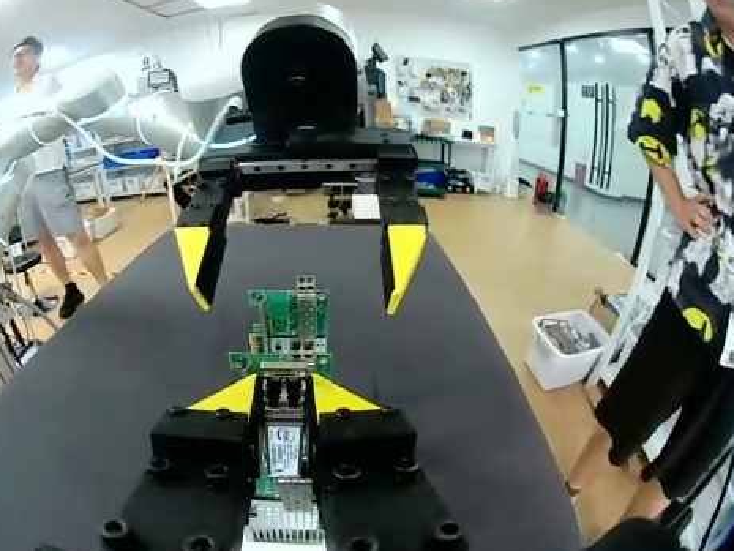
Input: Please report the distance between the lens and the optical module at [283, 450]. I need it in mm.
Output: 106 millimetres
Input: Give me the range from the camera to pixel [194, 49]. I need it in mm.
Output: 3130 millimetres
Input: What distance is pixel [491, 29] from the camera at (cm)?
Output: 338.2 centimetres
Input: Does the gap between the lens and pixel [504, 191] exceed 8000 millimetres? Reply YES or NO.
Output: NO
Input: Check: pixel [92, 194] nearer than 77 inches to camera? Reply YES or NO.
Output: NO
